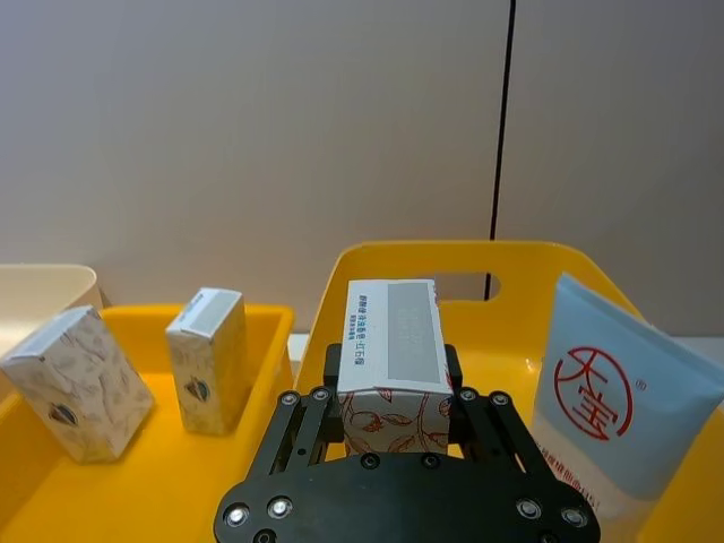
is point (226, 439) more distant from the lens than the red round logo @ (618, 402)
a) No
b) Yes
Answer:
b) Yes
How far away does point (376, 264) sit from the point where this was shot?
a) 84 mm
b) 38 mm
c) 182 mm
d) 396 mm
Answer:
d) 396 mm
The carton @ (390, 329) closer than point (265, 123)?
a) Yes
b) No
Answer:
a) Yes
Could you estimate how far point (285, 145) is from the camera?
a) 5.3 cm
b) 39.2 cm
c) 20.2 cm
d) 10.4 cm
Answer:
b) 39.2 cm
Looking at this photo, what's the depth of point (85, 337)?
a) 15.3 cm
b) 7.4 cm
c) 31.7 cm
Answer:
c) 31.7 cm
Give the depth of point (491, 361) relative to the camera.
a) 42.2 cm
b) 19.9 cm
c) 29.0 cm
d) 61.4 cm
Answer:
a) 42.2 cm
